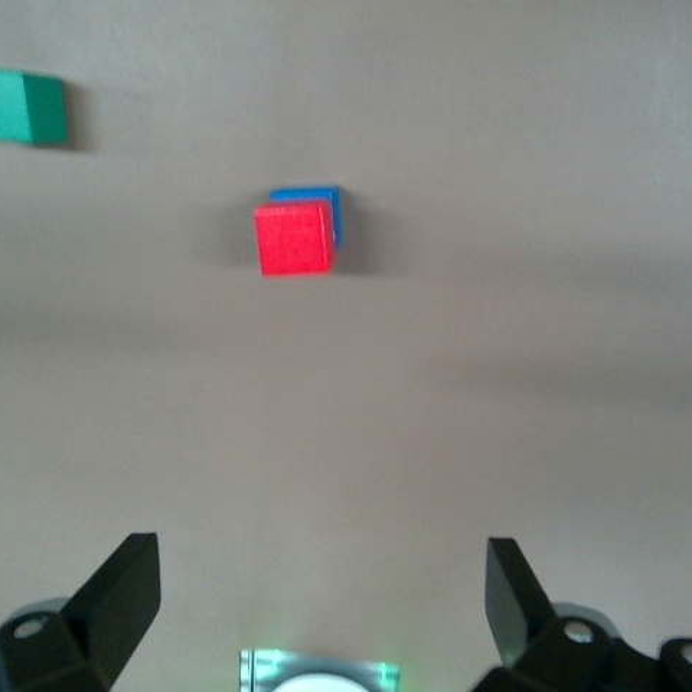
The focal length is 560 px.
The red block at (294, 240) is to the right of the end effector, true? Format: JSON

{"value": false}

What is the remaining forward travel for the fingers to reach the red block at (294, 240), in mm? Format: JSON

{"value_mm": 237}

